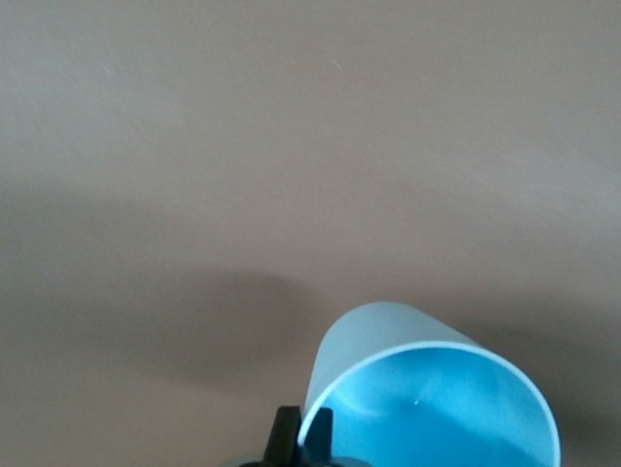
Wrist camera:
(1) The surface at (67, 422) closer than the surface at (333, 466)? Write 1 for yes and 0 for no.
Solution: 0
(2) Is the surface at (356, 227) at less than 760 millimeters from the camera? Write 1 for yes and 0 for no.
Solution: 1
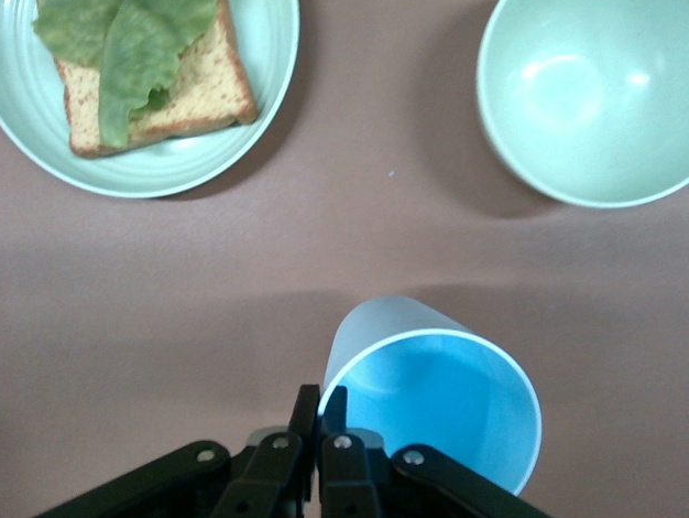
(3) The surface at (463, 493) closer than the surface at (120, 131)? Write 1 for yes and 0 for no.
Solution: 1
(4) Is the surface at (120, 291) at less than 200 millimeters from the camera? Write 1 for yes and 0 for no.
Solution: 0
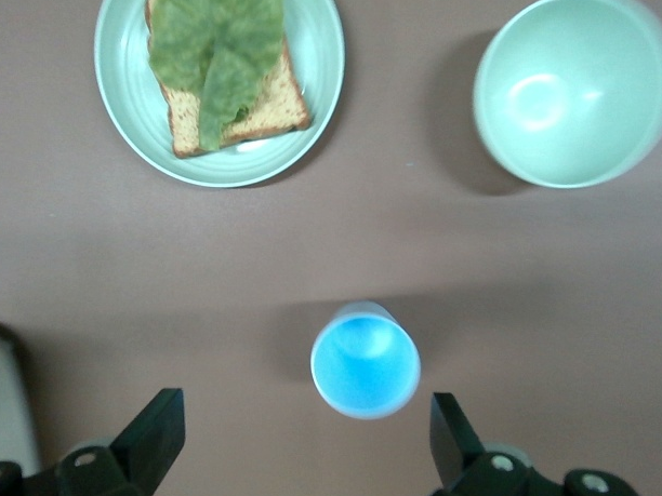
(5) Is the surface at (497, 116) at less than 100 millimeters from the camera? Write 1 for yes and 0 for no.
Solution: 0
